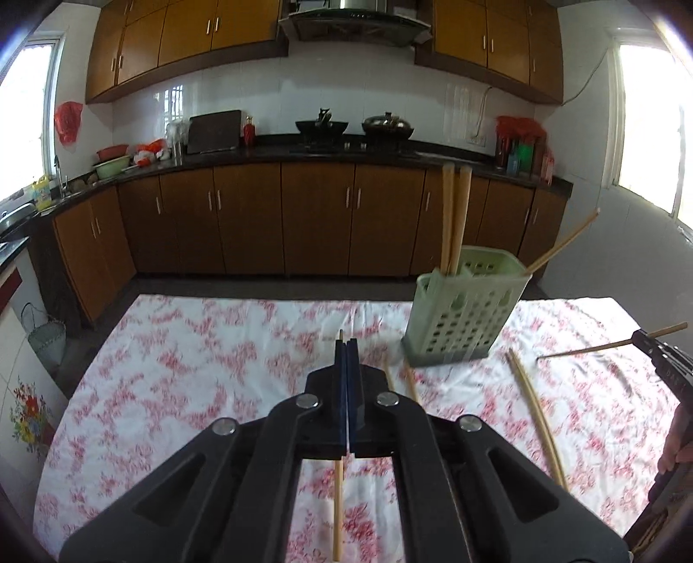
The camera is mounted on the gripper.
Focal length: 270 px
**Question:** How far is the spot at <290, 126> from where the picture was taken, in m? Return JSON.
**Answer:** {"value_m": 1.583}

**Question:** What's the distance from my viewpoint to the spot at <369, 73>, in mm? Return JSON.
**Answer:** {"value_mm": 1403}

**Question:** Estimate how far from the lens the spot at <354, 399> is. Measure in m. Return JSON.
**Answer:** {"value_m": 0.085}

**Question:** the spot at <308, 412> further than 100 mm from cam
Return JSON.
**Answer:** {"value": false}

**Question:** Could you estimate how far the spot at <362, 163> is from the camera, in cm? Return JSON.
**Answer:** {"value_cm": 124.3}

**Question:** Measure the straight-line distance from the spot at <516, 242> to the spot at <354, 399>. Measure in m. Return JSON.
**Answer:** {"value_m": 1.855}

